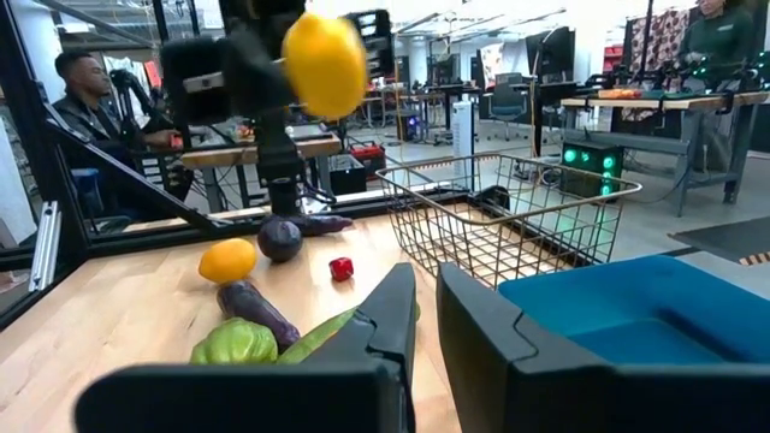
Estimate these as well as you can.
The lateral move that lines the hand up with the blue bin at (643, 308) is 24.4 centimetres to the right.
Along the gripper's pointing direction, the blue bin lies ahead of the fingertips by 23.3 centimetres.
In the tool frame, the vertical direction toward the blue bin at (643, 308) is down.
